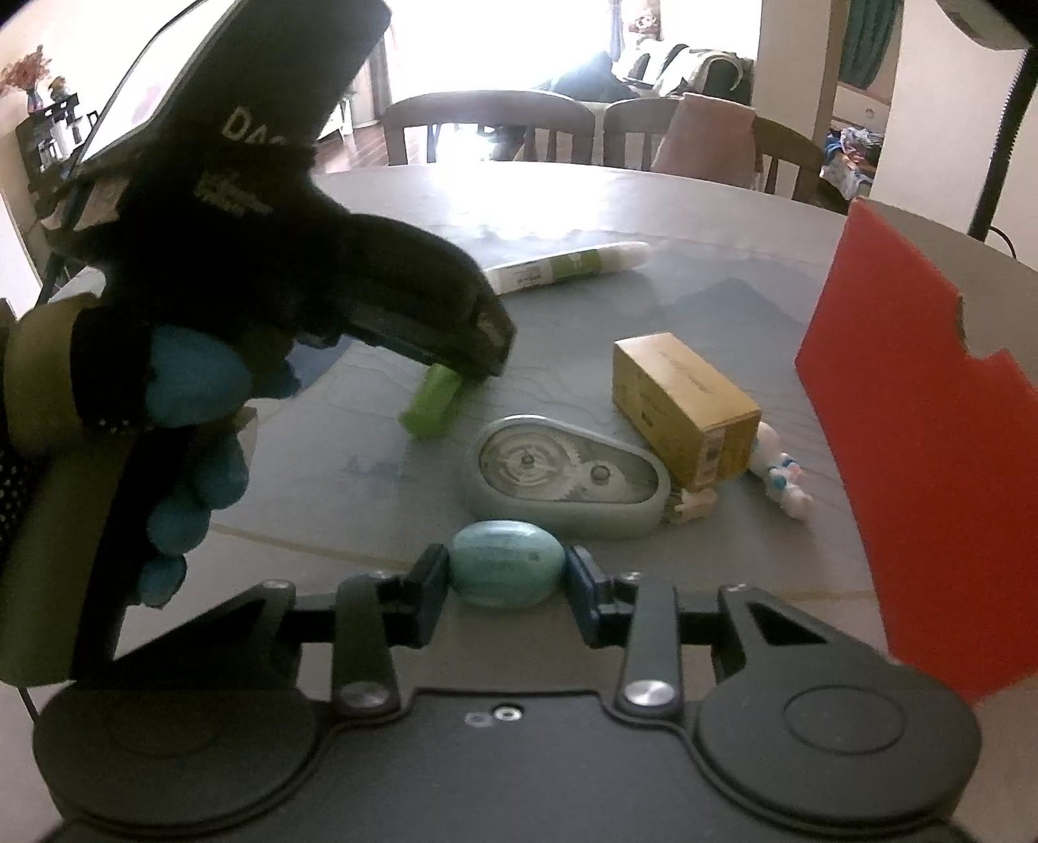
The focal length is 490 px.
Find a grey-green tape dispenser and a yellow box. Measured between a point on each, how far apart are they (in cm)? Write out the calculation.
Grey-green tape dispenser: pixel (571, 480), depth: about 17.6 cm
Yellow box: pixel (682, 403), depth: about 16.5 cm
Offset in the image plane: about 4.8 cm
Depth offset = 17.6 - 16.5 = 1.1 cm
Distance = sqrt(offset in the image plane^2 + depth offset^2) = sqrt(4.8^2 + 1.1^2) = 4.9 cm
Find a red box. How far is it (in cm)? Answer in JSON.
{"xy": [909, 441], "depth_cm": 13.6}
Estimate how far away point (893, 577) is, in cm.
13.8
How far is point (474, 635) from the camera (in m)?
0.15
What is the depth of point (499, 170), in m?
0.45
